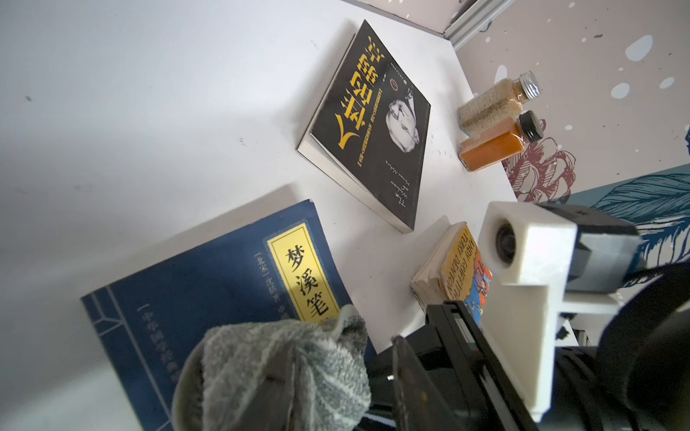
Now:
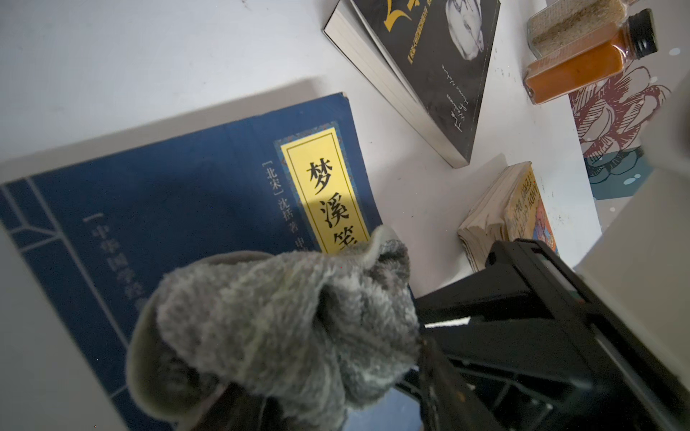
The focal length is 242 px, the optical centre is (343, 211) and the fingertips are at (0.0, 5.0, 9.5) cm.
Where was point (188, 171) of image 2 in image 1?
[204, 267]
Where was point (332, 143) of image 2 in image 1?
[303, 234]
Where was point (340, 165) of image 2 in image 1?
[309, 248]
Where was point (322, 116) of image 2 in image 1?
[296, 216]
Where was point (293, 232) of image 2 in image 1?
[276, 301]
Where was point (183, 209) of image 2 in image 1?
[200, 294]
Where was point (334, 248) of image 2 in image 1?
[307, 311]
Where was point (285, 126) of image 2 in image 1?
[270, 227]
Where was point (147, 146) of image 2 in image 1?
[178, 253]
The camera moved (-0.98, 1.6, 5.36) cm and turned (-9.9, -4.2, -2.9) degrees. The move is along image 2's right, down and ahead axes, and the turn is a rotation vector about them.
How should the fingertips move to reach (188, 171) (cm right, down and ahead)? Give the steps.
Match in image 1: (204, 267)
Lens distortion: small, but non-square pixels can throw off triangulation
Estimated depth ~ 9.3 cm
Right of the camera = (x - centre x) * depth / focal length = (188 - 343) * 9.3 / 242 = -6.0 cm
Down from the camera = (y - centre y) * depth / focal length = (171 - 211) * 9.3 / 242 = -1.5 cm
Offset = (right, down, depth) - fingertips = (-6.0, -1.5, 9.3) - (0.0, 5.0, 9.5) = (-6.0, -6.5, -0.2) cm
Between the fingers? no
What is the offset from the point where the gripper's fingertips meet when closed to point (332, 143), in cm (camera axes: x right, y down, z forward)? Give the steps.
Match in image 1: (303, 234)
Lens distortion: small, but non-square pixels can throw off triangulation
Estimated depth ~ 12.3 cm
Right of the camera ~ -0.6 cm
Down from the camera ~ -3.2 cm
Offset = (right, down, depth) - fingertips = (-0.6, -3.2, 12.3) - (0.0, 5.0, 9.5) = (-0.6, -8.2, 2.8) cm
Between the fingers? no
